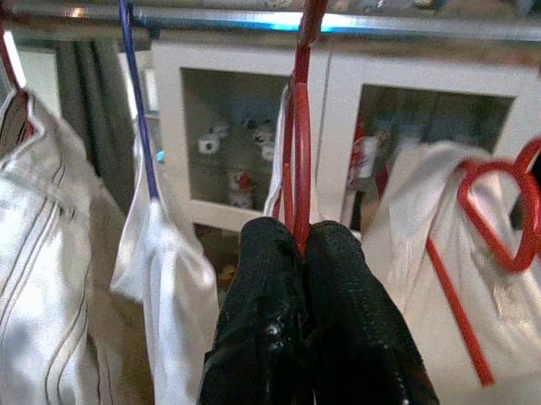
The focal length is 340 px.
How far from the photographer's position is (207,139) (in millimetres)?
838

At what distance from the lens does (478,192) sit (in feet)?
0.644

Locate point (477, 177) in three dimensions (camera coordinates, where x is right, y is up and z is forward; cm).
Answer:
(11.6, 1.2, 19.3)

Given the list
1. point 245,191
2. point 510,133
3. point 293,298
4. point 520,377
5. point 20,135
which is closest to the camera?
point 293,298

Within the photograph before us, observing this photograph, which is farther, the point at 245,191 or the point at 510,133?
the point at 245,191

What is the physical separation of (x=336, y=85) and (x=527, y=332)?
49.6 cm

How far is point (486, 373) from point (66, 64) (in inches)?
49.05

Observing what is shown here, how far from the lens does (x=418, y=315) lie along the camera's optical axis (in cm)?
21.9

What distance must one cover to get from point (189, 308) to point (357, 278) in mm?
107

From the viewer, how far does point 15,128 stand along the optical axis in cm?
26.2

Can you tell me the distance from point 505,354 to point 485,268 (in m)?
0.046

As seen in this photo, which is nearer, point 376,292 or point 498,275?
point 376,292

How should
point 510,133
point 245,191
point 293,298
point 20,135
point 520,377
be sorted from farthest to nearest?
point 245,191, point 510,133, point 20,135, point 520,377, point 293,298

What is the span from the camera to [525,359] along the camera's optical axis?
175 millimetres

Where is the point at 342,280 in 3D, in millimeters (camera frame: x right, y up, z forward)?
(14, -16, 67)

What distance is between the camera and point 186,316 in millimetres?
150

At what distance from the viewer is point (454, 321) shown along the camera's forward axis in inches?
8.09

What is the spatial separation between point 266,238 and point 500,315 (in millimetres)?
173

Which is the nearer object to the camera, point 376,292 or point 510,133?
point 376,292

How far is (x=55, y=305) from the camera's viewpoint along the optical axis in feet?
0.607

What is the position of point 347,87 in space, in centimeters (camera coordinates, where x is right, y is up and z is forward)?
(13.1, 19.3, 59.0)

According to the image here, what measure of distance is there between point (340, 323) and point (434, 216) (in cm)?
17.4

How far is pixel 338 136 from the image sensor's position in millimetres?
639
